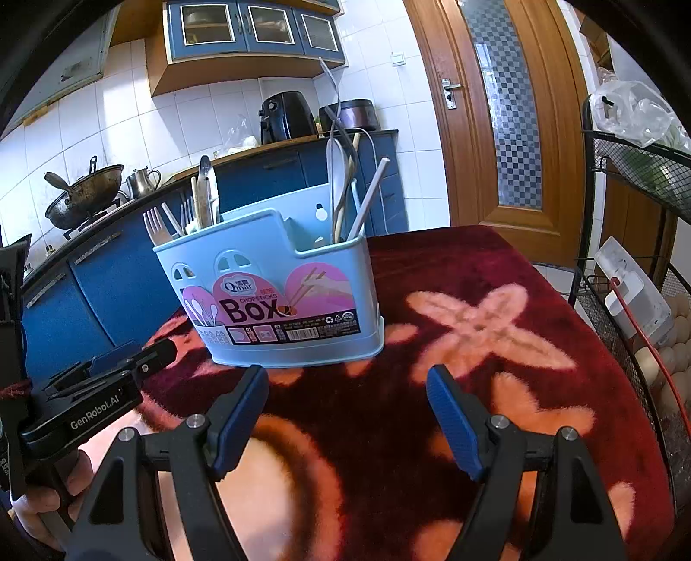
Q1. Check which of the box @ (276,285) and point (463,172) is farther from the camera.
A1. point (463,172)

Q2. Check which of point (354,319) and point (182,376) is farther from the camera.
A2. point (182,376)

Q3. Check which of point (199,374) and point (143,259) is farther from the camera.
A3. point (143,259)

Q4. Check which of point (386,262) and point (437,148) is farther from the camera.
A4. point (437,148)

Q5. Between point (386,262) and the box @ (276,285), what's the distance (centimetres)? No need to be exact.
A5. 21

